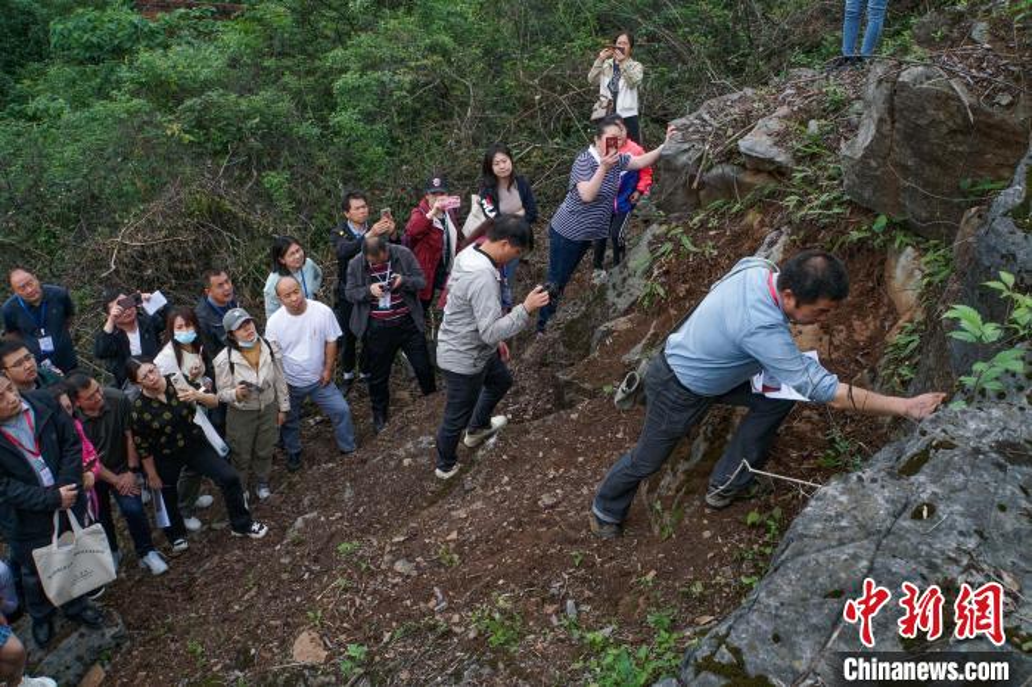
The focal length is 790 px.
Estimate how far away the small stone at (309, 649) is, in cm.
479.7
